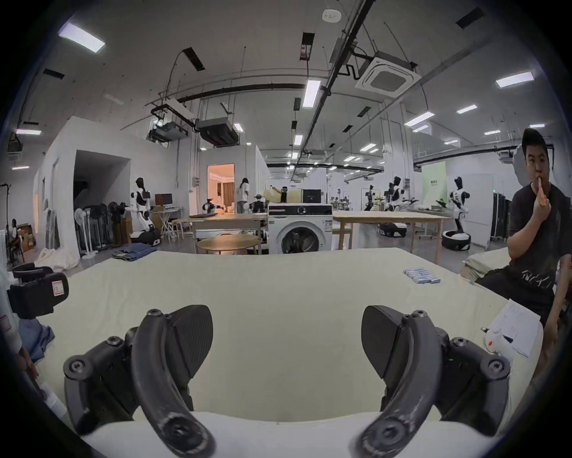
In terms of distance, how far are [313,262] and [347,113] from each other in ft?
27.712

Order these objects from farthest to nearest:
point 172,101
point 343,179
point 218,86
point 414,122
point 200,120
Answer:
point 343,179, point 200,120, point 218,86, point 414,122, point 172,101

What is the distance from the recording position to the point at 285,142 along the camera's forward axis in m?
8.495

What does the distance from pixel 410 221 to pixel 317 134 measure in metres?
8.677

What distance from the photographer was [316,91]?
9.608ft

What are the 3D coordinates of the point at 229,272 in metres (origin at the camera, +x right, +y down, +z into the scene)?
(-0.256, 0.196, 0.725)

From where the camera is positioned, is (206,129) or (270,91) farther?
(270,91)

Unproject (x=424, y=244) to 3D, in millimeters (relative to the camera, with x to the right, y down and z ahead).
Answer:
(3102, 350, 2964)

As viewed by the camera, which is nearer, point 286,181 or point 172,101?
point 172,101

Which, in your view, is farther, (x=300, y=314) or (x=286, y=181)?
(x=286, y=181)

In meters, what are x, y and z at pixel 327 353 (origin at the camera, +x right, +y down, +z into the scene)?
(0.087, 0.262, 0.287)

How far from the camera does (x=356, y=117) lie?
6.696 meters

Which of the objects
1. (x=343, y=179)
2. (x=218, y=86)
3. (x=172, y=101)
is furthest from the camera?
(x=343, y=179)

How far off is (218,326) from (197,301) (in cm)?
15.6

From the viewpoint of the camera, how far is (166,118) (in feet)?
12.123

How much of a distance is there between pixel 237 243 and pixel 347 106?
7.571 meters

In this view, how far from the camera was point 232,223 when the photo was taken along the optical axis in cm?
157.9

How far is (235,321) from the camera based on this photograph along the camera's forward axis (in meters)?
0.396

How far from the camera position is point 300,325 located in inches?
15.22

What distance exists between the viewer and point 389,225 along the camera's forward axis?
12.092 ft

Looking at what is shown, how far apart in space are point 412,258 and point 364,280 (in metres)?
0.464

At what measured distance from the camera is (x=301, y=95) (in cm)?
541.1

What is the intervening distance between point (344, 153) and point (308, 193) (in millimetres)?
3146
